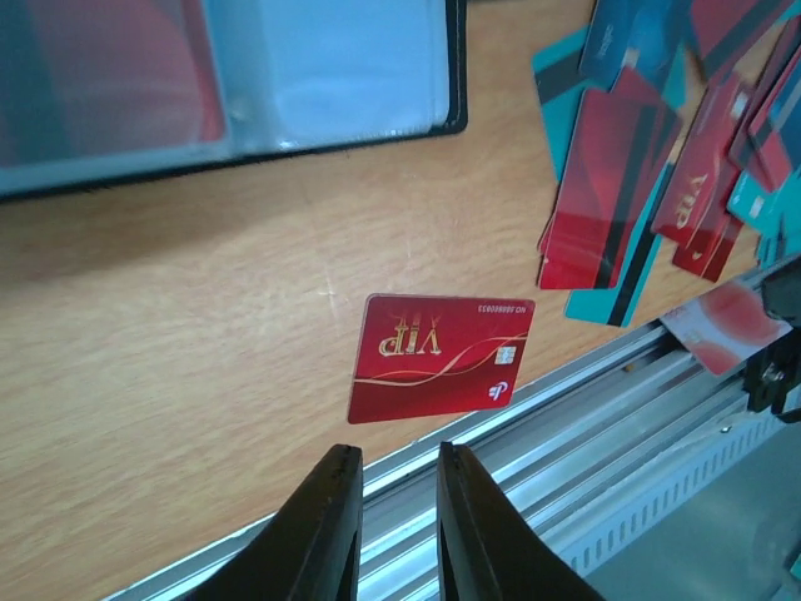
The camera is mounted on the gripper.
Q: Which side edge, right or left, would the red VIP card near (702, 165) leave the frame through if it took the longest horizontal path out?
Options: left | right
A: left
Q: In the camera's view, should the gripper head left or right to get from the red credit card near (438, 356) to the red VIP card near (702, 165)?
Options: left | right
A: right
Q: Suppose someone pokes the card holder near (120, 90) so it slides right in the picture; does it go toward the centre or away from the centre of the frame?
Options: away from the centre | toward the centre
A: toward the centre
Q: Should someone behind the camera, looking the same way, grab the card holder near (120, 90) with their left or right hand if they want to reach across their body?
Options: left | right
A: right
